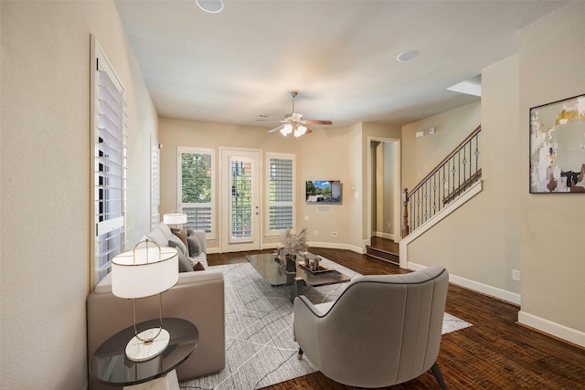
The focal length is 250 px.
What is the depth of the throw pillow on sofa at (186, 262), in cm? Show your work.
Edge pixels: (179, 250), (181, 272)
True size ≈ 19.3 cm
Size in pixels = √((181 − 179)² + (272 − 250)²) = 22 px
Distance from the camera = focal length × true size / size in pixels = 250 × 19.3 / 22 = 219.3 cm
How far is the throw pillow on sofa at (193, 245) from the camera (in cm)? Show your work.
Edge pixels: (193, 234), (195, 257)
True size ≈ 36.2 cm
Size in pixels = √((195 − 193)² + (257 − 234)²) = 23 px
Distance from the camera = focal length × true size / size in pixels = 250 × 36.2 / 23 = 393.5 cm
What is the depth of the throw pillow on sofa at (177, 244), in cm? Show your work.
Edge pixels: (168, 239), (188, 251)
True size ≈ 29.7 cm
Size in pixels = √((188 − 168)² + (251 − 239)²) = 23 px
Distance from the camera = focal length × true size / size in pixels = 250 × 29.7 / 23 = 322.8 cm
